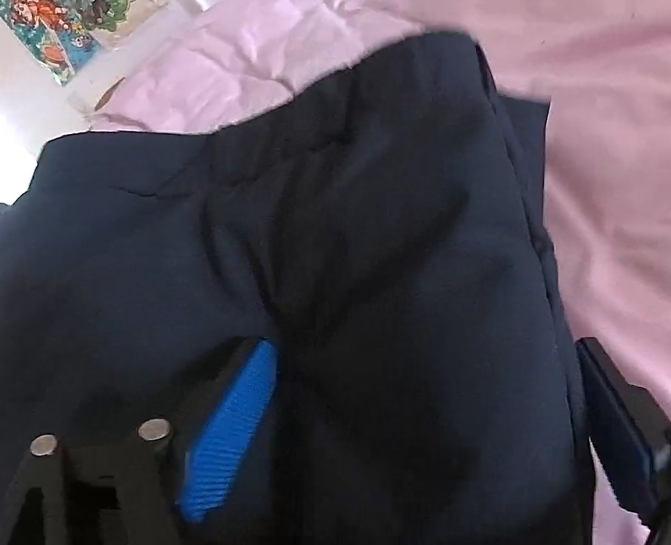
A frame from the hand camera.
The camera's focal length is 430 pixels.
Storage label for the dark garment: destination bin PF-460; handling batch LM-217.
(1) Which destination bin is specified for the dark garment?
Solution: Bin PF-460.
(2) For this image, determine the depth of the spot at pixel column 344, row 210. (Unit: cm) Digits only.
Solution: 11.5
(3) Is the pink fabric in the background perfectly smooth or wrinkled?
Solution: The pink fabric is wrinkled.
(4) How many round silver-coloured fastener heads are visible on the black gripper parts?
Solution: Two round silver-coloured fastener heads are visible.
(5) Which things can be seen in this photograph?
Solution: A dark garment, pink fabric, black gripper parts with a blue ridged pad, and a colourful printed picture are in view.
(6) how far behind pixel column 110, row 391, depth-wise, is pixel column 245, row 3 (cm)? Digits only.
Solution: 46.1
(7) What's the additional depth of pixel column 331, row 136 compared with pixel column 414, row 395 (cm)? Digits only.
Solution: 5.8
